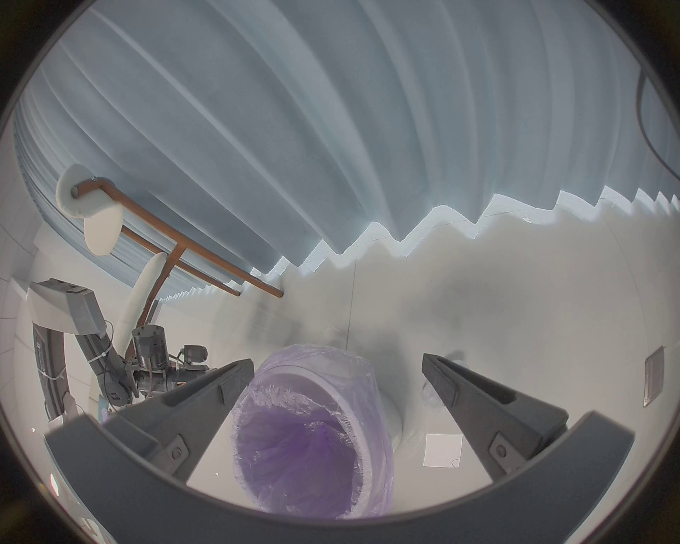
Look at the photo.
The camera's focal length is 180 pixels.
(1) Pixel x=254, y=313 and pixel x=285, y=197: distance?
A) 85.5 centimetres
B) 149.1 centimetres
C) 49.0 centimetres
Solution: C) 49.0 centimetres
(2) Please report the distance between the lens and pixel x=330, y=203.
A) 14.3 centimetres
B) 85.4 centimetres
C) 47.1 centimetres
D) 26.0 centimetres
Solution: C) 47.1 centimetres
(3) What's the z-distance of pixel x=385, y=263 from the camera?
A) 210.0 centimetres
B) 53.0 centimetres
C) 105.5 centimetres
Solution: B) 53.0 centimetres
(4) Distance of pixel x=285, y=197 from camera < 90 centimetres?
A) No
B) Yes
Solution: B) Yes
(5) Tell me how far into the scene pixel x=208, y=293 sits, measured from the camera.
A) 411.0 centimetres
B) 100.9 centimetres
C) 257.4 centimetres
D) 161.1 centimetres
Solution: B) 100.9 centimetres
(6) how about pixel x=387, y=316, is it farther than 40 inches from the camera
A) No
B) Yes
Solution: A) No
